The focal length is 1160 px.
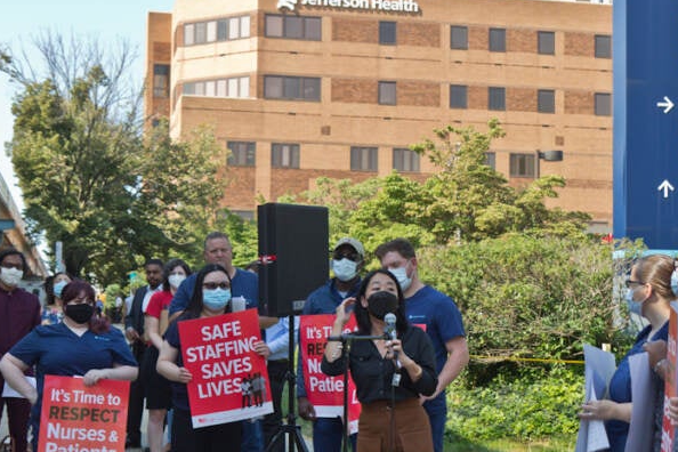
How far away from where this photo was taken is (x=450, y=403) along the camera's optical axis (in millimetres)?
14618

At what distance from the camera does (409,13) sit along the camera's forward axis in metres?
66.2

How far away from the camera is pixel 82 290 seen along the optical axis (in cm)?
824

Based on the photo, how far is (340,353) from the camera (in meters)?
6.71

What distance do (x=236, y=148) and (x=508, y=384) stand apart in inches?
1982

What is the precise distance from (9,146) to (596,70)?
1453 inches

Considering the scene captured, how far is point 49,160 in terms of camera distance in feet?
145

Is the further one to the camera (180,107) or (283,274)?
(180,107)

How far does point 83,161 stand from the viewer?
148ft

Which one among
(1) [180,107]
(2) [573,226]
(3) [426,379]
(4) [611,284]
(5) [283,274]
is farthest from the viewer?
(1) [180,107]

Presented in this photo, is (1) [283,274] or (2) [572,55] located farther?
(2) [572,55]

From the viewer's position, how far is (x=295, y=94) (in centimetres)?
6548

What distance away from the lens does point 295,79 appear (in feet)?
215

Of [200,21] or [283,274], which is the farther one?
[200,21]

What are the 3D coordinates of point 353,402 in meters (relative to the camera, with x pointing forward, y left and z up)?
(7.78, -0.10, -1.19)

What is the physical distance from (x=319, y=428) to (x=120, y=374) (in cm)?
144

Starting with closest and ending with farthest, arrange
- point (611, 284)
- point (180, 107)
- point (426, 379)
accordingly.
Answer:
1. point (426, 379)
2. point (611, 284)
3. point (180, 107)

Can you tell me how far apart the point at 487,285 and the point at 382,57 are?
51594 millimetres

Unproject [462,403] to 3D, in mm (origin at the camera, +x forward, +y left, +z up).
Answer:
(14370, -1549, -2221)

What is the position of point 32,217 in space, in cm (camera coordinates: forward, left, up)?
(4442, 1159, 32)

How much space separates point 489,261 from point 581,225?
3453cm

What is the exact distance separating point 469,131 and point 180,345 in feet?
116

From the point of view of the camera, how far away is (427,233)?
40056 mm
